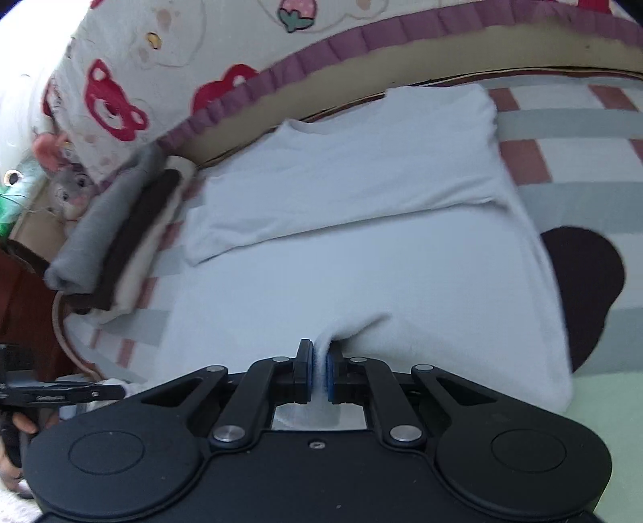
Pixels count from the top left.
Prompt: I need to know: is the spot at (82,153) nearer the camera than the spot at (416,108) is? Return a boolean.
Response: false

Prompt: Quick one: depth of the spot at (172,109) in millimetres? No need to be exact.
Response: about 500 millimeters

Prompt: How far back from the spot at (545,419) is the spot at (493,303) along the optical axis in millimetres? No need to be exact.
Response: about 150 millimeters

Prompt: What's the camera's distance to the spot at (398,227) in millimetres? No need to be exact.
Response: about 280 millimeters

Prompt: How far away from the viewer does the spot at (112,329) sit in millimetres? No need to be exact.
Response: about 546 millimeters

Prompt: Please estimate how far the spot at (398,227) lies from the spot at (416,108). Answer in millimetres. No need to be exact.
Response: about 195 millimeters

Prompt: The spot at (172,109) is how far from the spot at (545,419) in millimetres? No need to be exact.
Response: about 701 millimeters

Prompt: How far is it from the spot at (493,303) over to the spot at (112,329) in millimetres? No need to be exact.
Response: about 689 millimeters

